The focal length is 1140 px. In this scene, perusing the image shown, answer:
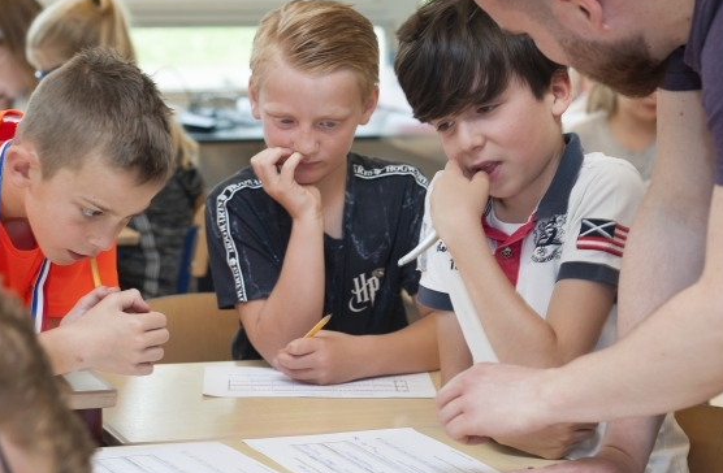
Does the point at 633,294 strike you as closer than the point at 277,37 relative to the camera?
Yes

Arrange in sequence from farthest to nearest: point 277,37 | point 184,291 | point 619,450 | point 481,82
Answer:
point 184,291
point 277,37
point 481,82
point 619,450

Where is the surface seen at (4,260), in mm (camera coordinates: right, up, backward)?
(-508, -34, -1618)

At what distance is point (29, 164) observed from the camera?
155cm

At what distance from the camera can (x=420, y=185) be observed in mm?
1977

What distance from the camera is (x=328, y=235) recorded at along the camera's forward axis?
6.24ft

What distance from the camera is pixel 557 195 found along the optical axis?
156 centimetres

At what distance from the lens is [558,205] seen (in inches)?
61.2

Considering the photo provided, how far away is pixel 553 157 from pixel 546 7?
0.58 metres

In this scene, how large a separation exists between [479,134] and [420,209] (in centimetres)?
41

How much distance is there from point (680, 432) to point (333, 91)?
745 millimetres

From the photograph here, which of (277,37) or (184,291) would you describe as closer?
(277,37)

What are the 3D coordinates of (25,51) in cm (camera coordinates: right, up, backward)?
(-105, 58, -355)

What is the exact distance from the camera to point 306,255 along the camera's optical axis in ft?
5.84

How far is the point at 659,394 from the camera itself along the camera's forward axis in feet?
3.37

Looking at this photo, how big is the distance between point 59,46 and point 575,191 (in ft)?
6.52

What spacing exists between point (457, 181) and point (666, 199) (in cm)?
32

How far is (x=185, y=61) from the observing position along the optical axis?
477 centimetres

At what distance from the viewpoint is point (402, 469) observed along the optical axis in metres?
1.30

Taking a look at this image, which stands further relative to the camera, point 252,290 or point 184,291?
point 184,291

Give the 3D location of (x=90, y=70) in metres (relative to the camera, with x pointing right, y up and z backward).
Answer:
(-0.38, 0.24, -1.61)

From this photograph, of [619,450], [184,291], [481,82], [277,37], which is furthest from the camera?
[184,291]

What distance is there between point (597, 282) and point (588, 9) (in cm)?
52
